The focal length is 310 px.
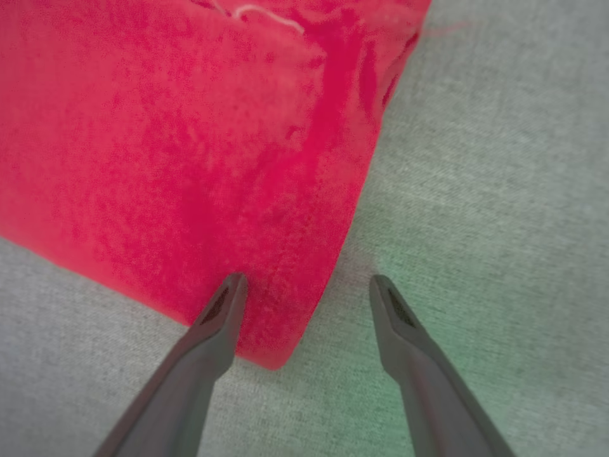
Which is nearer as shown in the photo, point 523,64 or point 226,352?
point 226,352

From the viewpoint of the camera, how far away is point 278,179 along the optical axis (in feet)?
0.335

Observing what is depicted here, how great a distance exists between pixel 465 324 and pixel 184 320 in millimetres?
98

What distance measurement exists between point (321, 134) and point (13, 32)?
114 millimetres

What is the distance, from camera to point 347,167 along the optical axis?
0.103 metres

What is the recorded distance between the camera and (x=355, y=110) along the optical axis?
0.328 ft

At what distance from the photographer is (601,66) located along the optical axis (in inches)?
4.23

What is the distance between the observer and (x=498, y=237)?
0.107m

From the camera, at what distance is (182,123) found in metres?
0.103

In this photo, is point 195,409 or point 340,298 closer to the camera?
point 195,409

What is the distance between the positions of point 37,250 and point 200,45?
0.093m

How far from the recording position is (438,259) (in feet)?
0.352

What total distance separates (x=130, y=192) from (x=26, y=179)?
0.127 ft

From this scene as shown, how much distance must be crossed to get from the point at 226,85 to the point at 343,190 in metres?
0.051

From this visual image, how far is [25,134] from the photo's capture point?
0.105m

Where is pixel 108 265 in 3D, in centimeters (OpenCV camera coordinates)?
(-6.9, 1.3, 10.9)

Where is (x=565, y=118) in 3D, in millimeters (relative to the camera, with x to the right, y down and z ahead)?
(91, -39, 107)

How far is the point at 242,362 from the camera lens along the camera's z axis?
0.112 m

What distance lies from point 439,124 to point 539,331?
80 millimetres

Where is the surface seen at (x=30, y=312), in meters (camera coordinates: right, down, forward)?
(-0.103, 0.032, 0.114)

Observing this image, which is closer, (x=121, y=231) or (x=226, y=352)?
(x=226, y=352)
